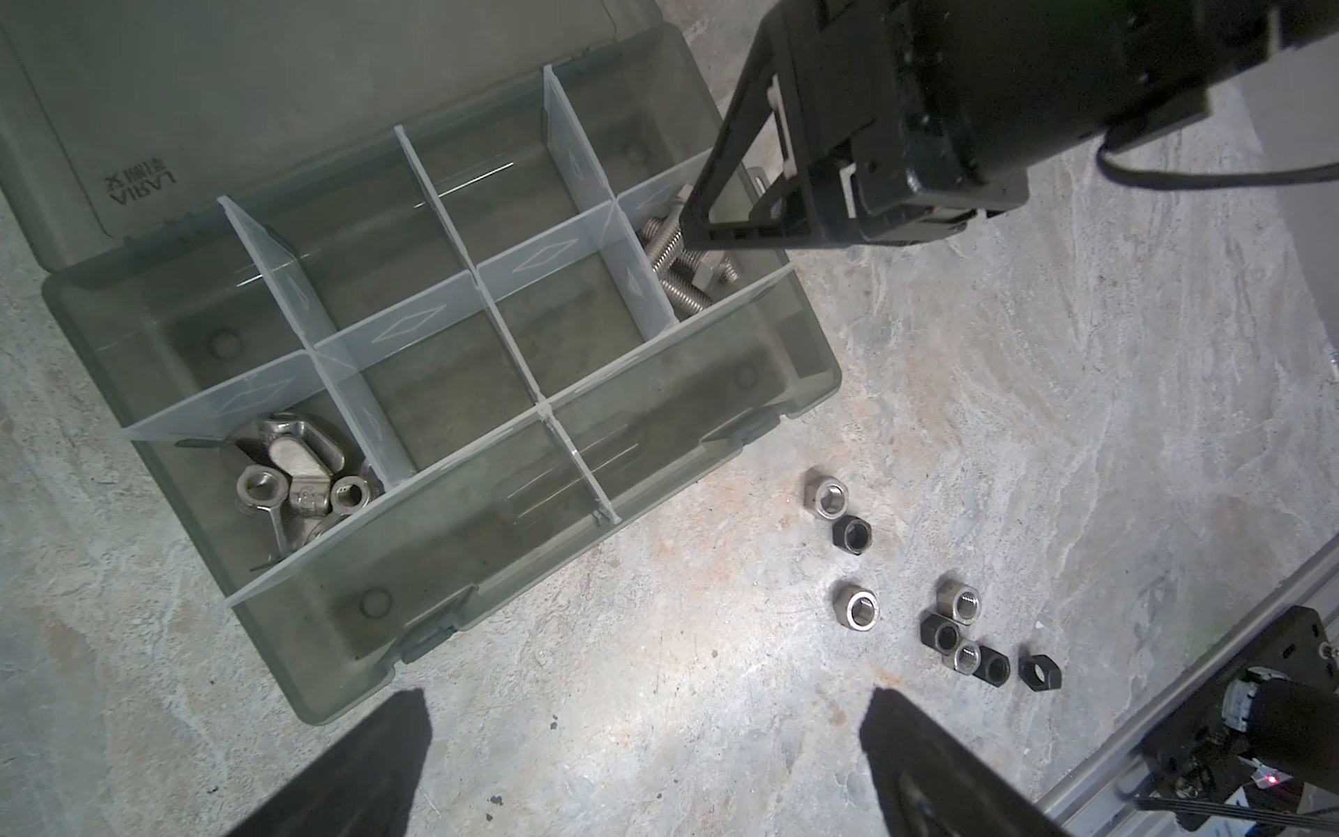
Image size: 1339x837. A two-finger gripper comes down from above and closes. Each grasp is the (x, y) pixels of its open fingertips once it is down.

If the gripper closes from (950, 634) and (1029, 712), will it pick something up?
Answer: No

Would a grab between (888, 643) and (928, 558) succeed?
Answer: No

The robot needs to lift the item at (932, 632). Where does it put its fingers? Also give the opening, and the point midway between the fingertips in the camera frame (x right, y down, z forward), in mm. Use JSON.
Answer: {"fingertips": [[939, 680], [983, 603]], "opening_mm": 60, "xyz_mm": [219, 128, 324]}

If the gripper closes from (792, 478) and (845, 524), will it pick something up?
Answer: No

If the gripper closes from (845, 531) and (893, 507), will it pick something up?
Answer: No

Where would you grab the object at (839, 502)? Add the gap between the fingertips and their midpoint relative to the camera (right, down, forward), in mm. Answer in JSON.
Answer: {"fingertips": [[791, 538], [852, 457]], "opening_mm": 66, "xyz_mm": [113, 33, 302]}

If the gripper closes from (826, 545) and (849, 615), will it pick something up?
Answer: No

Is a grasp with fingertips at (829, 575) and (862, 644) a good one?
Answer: Yes

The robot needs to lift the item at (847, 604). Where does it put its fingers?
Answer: [[839, 643], [863, 568]]

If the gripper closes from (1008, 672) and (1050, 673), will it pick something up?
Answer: Yes

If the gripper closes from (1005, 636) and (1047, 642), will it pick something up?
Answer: No

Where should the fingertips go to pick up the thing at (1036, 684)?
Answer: [[1004, 704], [1052, 637]]

